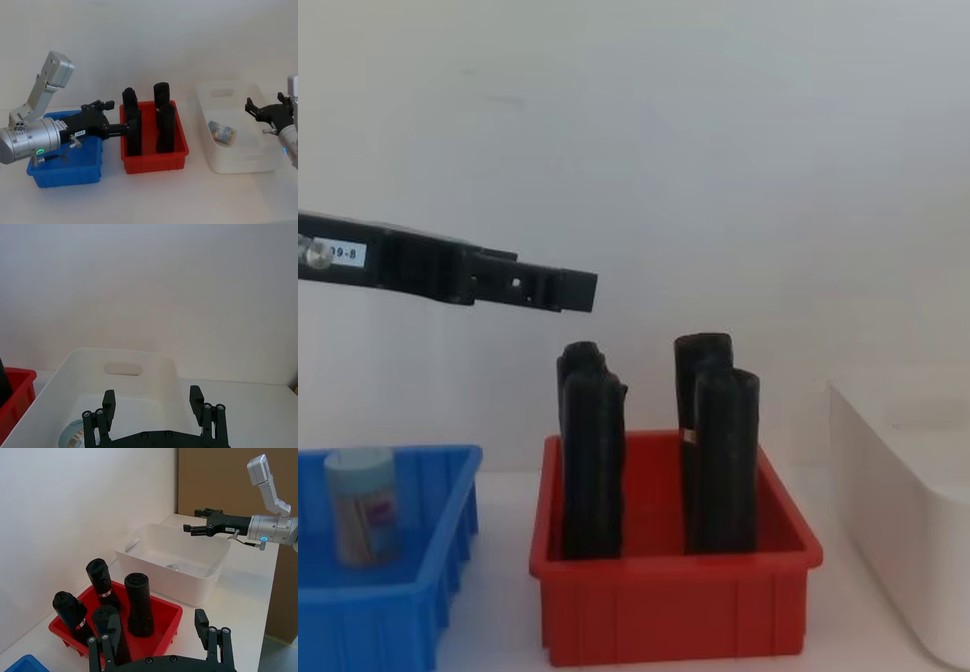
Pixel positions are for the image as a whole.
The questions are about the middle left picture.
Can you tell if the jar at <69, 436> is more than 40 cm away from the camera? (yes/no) no
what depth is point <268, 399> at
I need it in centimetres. 44.4 cm
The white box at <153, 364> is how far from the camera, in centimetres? 36.4 cm
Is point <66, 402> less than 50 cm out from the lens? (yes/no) yes
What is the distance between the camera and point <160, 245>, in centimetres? 34.1 cm
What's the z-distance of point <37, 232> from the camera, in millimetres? 328 mm
